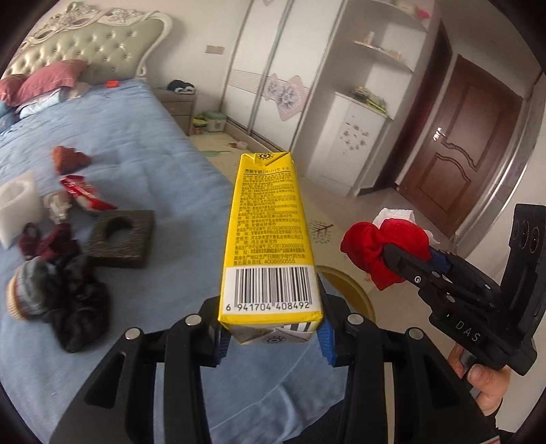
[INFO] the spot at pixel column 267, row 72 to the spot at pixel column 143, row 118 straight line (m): 1.381
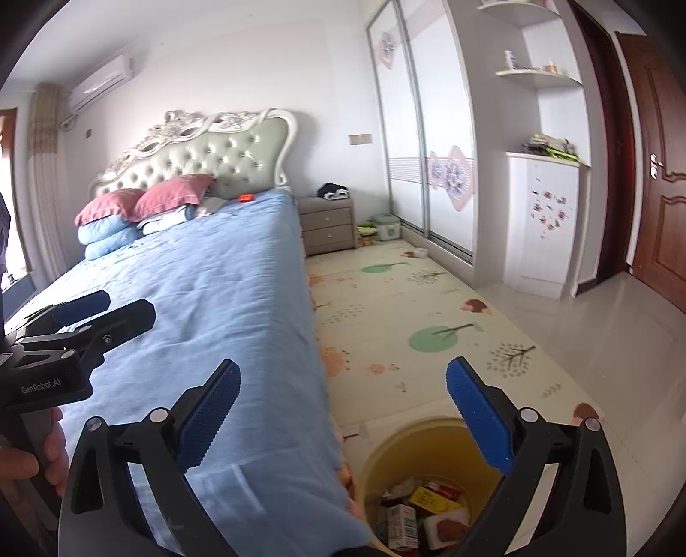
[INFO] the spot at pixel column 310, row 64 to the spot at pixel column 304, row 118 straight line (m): 0.542
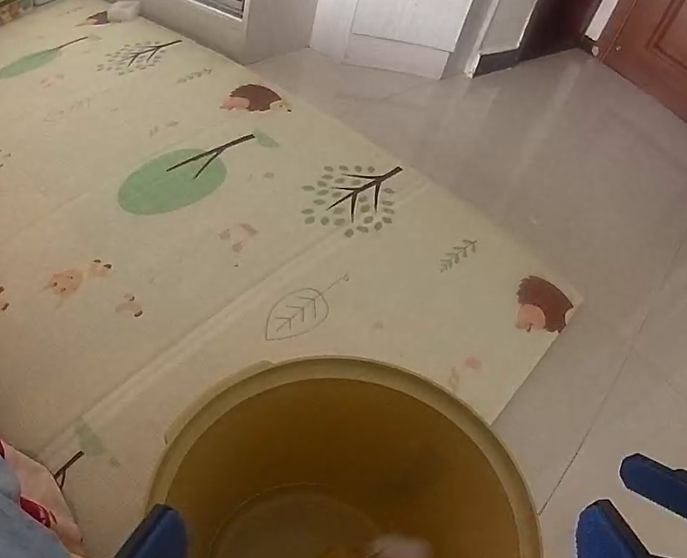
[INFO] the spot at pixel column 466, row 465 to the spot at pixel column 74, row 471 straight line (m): 0.456
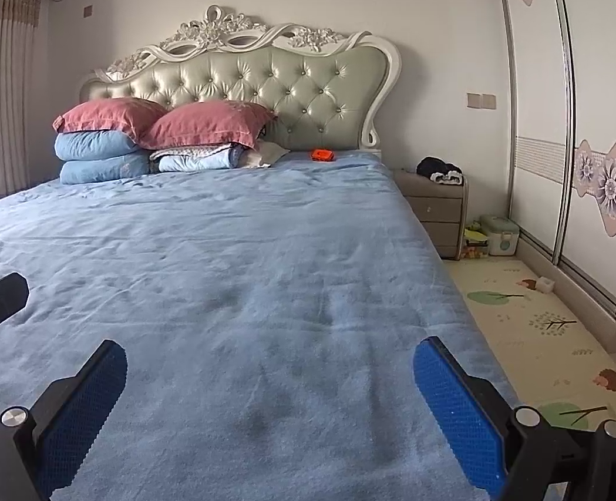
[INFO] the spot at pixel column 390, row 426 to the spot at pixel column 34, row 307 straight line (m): 0.453
